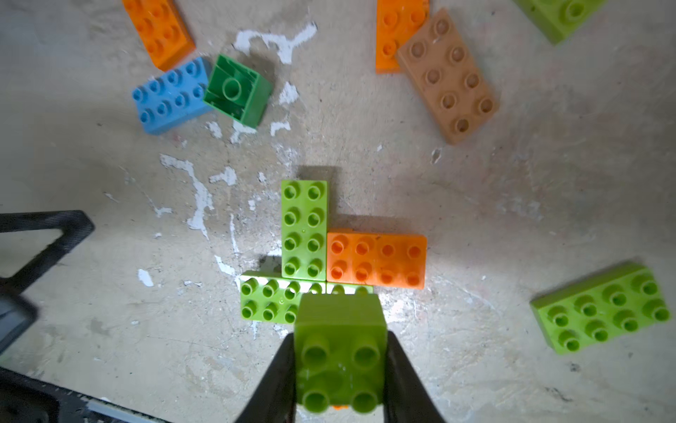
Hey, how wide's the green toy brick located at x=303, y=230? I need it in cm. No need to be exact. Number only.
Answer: 3
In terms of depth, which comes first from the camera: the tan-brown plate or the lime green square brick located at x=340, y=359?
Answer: lime green square brick
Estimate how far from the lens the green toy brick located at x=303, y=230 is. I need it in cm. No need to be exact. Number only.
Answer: 16
